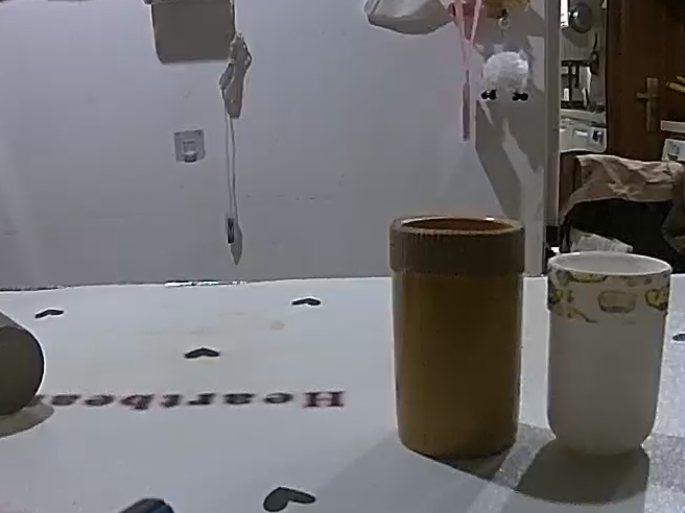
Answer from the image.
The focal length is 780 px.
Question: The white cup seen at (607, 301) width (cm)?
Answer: 5.7 centimeters

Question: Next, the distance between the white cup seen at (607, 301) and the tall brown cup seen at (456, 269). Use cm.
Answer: 7.3 centimeters

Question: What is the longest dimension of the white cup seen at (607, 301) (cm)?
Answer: 10.4 centimeters

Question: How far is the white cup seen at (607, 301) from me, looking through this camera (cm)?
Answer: 36.4 centimeters

